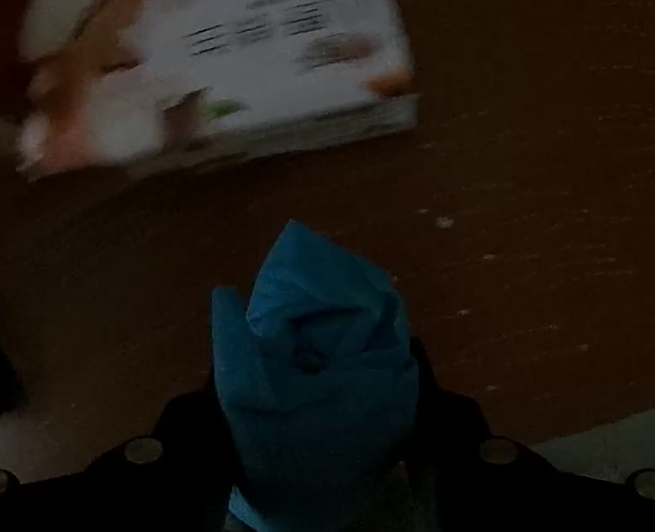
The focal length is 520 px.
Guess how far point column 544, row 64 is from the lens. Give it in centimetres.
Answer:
21.5 cm.
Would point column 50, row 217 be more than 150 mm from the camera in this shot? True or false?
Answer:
True.
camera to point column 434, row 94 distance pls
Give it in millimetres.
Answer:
223 mm.
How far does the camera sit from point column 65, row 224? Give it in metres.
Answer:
0.258 m.
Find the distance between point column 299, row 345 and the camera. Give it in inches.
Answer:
3.7 in.
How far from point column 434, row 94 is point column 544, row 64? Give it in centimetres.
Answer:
5.6 cm.
